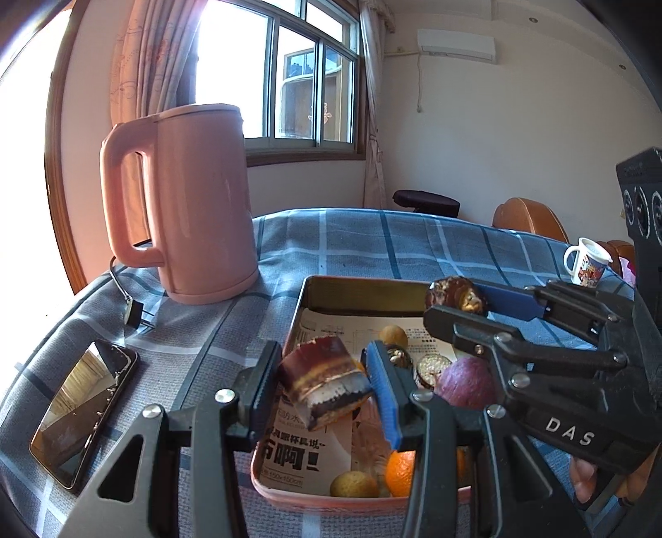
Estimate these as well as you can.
Q1. From this vantage point, how far off is the spot at pixel (358,101)?
Options: 116 inches | 73 inches
A1. 73 inches

Q2. what depth is the spot at pixel (391,297) at
Options: 10 inches | 5 inches
A2. 10 inches

Q3. Looking at this photo, what's the depth of the spot at pixel (511,171)?
Options: 150 inches | 68 inches | 46 inches | 101 inches
A3. 68 inches

Q4. How far away from the viewer does the spot at pixel (252,392) sit?
Options: 1 inch | 3 inches
A4. 3 inches

Q5. need distance the spot at pixel (391,297) to the spot at pixel (312,439)
Report lengths in inches. A rough figure will do.
A5. 6 inches

